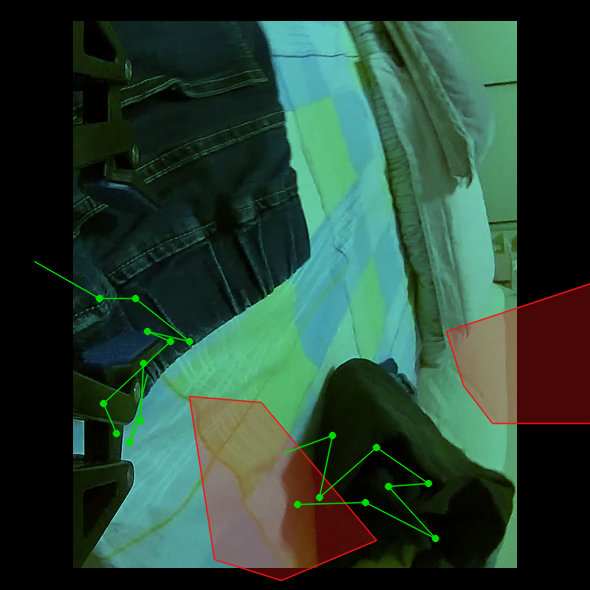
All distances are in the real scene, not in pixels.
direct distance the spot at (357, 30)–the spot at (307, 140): 0.470 metres
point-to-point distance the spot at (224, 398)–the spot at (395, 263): 0.602 metres
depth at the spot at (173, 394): 0.225 metres
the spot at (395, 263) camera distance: 0.791 metres
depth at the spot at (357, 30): 0.681 metres
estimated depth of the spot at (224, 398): 0.267 metres
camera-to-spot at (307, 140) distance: 0.429 metres
